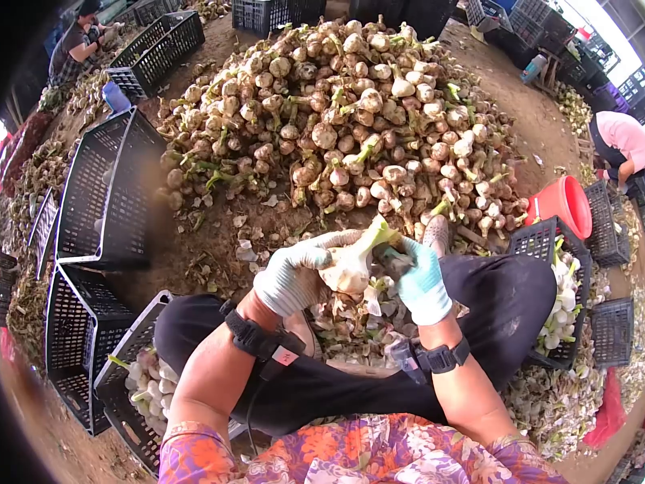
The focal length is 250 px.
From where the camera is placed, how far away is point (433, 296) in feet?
0.840

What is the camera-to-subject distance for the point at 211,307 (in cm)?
28.0

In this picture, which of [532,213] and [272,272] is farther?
[532,213]

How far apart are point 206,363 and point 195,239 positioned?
1.593 feet

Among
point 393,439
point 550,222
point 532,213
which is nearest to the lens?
point 393,439

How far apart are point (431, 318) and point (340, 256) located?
13.0 cm

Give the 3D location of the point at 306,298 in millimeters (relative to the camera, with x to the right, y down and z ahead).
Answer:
(-20, 67, 288)

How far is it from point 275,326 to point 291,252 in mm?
98

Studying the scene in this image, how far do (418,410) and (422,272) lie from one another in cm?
25.4

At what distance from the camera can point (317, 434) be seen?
23.4 cm

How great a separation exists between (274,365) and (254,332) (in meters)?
0.061

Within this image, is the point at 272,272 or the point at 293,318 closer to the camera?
the point at 272,272

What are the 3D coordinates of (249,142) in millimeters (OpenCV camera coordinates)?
(-203, -267, 613)

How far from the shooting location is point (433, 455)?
149 millimetres

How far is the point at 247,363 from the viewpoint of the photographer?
271mm

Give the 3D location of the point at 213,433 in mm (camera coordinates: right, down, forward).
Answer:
(-121, 191, 179)

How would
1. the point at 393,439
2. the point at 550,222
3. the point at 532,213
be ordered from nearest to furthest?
the point at 393,439 → the point at 550,222 → the point at 532,213

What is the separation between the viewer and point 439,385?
0.254 metres

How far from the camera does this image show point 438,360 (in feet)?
0.813

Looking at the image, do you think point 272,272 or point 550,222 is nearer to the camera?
point 272,272

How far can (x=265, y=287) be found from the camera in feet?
0.880

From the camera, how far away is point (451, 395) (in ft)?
0.777

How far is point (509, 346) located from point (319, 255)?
301 mm
